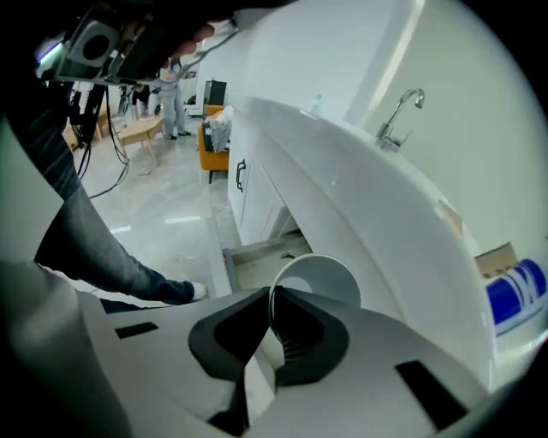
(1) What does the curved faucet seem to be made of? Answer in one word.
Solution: Metal
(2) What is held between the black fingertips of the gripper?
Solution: A white cup is held between the gripper's black fingertips.
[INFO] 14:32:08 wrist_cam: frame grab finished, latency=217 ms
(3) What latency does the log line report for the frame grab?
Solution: The log line reports a latency of 217 ms.
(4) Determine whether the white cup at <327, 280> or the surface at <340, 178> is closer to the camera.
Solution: surface at <340, 178>
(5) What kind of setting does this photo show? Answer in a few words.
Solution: Indoors, by a white counter
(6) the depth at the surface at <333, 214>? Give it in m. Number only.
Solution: 0.144
